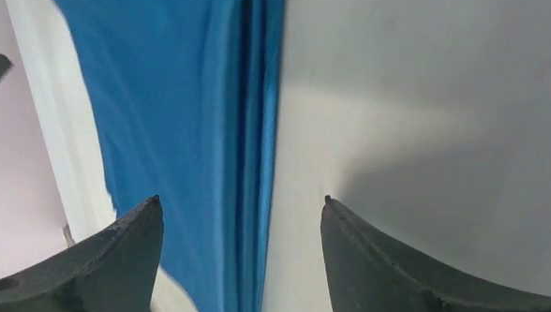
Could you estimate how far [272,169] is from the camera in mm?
175

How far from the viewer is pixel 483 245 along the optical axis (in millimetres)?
113

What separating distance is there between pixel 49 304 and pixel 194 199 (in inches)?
7.27

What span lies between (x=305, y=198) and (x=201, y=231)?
105 millimetres

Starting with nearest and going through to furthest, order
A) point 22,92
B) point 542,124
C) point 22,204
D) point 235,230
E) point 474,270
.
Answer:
point 542,124
point 474,270
point 235,230
point 22,92
point 22,204

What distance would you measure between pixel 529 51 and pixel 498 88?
0.034 feet

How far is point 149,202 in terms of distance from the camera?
0.13 m

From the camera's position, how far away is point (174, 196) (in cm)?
26.6

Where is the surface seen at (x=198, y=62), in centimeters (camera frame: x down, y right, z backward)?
(-4.4, -3.7, -18.8)

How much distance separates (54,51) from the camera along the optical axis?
425 millimetres

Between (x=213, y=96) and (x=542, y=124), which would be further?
(x=213, y=96)

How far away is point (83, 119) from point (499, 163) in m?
0.41

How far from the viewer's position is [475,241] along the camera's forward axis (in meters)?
0.11

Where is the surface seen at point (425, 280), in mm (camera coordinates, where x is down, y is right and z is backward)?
(24, 28, -79)

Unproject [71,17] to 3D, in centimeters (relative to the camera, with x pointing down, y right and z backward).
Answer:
(-11.2, -16.5, -31.4)

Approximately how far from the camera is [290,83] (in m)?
0.15

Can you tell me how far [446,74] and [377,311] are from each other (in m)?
0.06

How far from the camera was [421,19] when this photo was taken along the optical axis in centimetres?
10.7

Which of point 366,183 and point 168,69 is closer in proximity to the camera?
point 366,183

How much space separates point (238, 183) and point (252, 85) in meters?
0.05

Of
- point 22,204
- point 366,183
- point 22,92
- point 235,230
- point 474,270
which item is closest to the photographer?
point 474,270

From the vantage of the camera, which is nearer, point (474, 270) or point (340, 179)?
point (474, 270)

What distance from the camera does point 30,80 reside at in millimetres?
611
